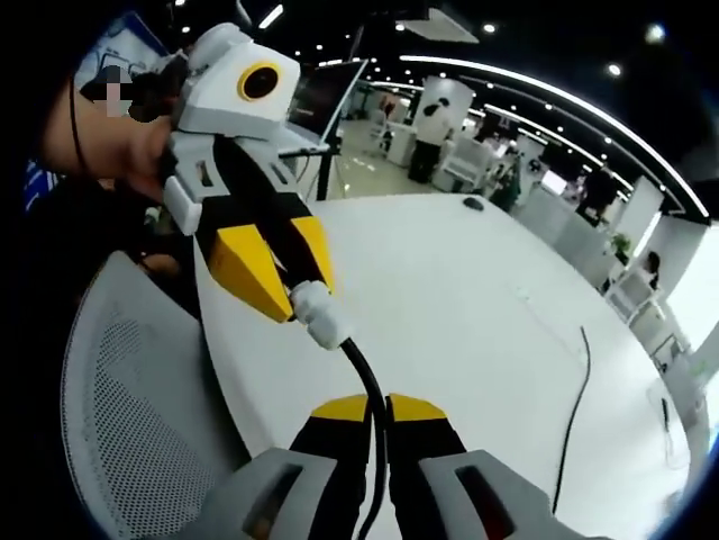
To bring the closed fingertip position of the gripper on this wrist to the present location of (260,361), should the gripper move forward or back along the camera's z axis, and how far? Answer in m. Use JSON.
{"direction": "forward", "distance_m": 0.133}

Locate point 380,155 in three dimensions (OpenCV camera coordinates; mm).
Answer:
(205, -2448, 4271)

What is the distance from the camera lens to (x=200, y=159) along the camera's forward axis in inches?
3.33

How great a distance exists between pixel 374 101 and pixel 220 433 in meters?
6.226

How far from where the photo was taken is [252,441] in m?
0.185

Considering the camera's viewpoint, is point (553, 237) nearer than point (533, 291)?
No

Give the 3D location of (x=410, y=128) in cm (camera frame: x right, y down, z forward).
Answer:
(69.7, -258.1, 345.6)

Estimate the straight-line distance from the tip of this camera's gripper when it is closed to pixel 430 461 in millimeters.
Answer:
77

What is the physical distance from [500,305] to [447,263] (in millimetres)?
150

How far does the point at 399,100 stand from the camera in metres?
4.456

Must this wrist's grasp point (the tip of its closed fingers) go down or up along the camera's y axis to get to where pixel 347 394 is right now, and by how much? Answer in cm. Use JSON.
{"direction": "down", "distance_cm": 7.3}

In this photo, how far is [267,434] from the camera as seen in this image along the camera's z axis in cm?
19.6

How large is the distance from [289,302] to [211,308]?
10.94 inches

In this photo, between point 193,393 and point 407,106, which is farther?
point 407,106

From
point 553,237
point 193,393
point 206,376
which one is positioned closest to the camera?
point 193,393

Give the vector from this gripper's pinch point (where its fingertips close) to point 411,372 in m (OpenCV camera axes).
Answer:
(0.051, 0.062, 0.170)

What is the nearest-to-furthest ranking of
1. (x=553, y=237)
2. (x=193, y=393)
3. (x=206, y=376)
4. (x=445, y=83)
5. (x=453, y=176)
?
1. (x=193, y=393)
2. (x=206, y=376)
3. (x=553, y=237)
4. (x=453, y=176)
5. (x=445, y=83)

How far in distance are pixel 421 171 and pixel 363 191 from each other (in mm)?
1177

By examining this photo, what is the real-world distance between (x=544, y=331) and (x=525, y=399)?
0.683 feet

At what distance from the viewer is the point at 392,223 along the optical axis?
59.0 cm

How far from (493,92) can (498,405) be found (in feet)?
21.377

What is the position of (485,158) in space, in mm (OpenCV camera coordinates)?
(1399, -1465, 2361)

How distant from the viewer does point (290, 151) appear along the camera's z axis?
17.94 inches

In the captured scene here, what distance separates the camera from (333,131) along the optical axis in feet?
1.945

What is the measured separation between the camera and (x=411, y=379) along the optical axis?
0.944 ft

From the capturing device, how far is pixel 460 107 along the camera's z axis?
4199mm
